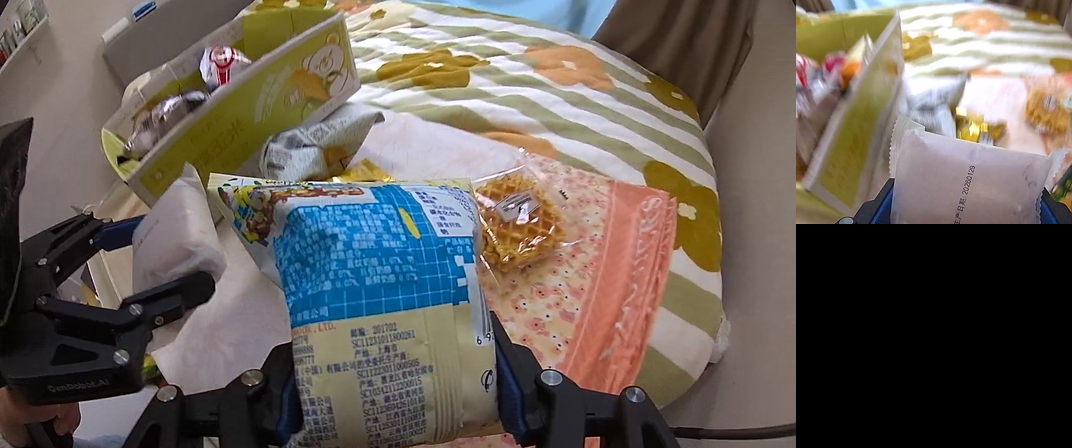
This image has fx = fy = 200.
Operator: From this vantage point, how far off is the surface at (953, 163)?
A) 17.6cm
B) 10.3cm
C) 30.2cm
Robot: B)
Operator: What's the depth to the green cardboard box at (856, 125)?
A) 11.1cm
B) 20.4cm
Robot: B)
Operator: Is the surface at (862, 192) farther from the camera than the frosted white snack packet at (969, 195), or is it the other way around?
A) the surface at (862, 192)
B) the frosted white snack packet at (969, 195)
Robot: A)
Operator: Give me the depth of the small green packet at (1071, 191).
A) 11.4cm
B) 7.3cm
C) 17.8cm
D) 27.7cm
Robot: C)
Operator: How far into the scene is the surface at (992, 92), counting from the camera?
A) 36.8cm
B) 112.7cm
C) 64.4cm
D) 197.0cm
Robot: A)
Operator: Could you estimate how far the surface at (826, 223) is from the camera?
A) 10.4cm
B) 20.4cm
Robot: B)
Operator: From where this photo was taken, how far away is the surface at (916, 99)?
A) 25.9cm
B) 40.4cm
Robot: A)
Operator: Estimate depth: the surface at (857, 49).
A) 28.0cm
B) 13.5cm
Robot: A)
